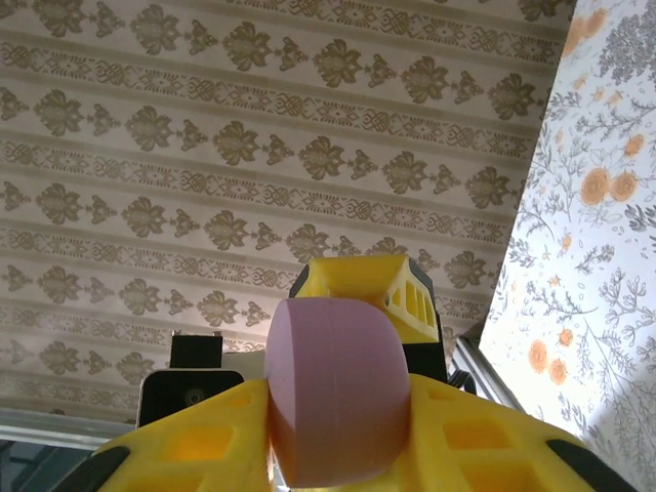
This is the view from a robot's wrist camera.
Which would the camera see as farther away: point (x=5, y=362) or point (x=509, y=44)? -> point (x=5, y=362)
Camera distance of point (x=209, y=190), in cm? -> 64.6 cm
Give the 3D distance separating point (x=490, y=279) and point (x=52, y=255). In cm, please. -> 74.9 cm
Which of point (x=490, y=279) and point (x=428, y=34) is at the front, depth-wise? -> point (x=428, y=34)
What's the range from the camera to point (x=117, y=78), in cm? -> 60.3 cm
